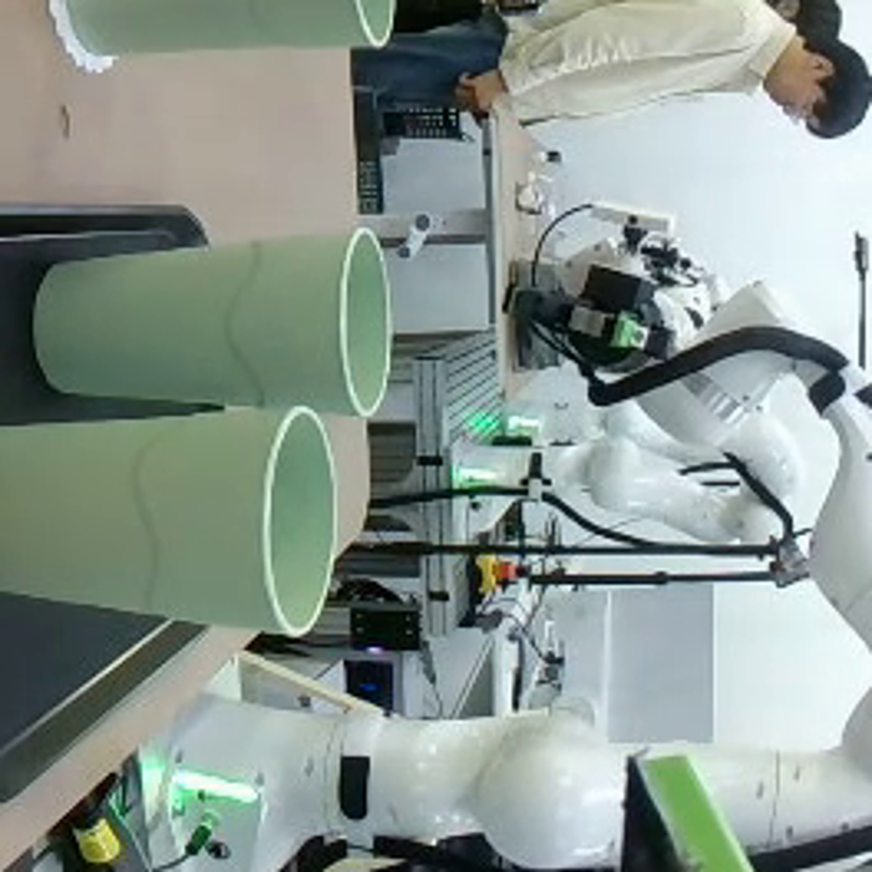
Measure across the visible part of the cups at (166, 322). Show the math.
True size ≈ 16.8 cm
Endpoints: (34, 322), (391, 322)
Size in the image = 391 - 34 = 357 px
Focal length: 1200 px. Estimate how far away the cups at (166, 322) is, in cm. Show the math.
Depth = focal length × true size / size in the image = 1200 × 16.8 / 357 = 56.5 cm
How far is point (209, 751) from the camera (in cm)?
99.4
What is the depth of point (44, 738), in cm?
57.2
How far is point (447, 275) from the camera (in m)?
2.461
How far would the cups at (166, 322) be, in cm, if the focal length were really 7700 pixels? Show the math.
Depth = focal length × true size / size in the image = 7700 × 16.8 / 357 = 362.4 cm
